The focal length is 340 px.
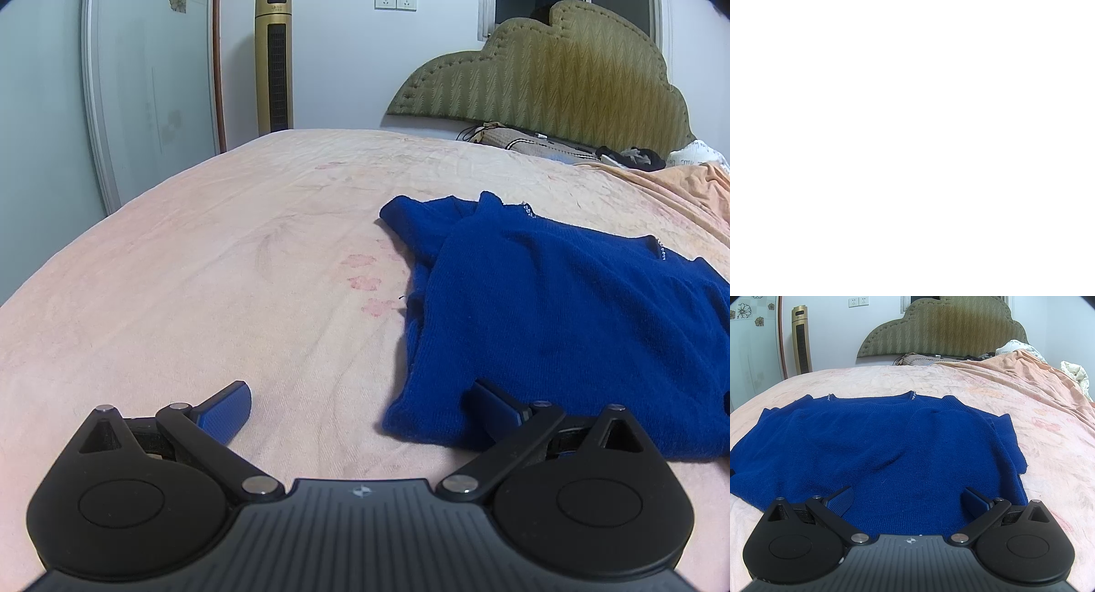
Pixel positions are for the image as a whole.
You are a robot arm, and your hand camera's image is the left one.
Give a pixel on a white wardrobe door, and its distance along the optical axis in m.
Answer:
(151, 91), 0.742 m

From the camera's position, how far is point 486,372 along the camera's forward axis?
150 millimetres

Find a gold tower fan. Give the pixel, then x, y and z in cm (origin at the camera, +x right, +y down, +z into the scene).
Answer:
[274,68], at (-31.0, -82.5, 96.3)

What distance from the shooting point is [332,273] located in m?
0.23

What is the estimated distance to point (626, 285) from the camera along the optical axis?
18.0cm

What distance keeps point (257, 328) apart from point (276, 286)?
3.9 cm

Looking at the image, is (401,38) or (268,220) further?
(401,38)

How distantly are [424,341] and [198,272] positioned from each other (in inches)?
6.39

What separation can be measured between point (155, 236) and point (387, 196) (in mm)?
235

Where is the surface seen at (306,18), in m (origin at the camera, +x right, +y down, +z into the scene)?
(-0.234, -1.178, 1.023)

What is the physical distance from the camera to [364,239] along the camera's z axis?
0.869 ft

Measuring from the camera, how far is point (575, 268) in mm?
204

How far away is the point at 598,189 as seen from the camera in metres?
0.49

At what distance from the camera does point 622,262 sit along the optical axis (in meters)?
0.24

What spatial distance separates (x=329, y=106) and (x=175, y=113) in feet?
2.12

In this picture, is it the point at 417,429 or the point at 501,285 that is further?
the point at 501,285

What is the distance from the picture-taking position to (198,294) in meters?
0.20

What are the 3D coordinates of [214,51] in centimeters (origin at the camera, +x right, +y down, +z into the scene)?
(-62.8, -107.0, 104.7)

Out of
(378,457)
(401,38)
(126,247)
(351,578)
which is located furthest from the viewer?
(401,38)
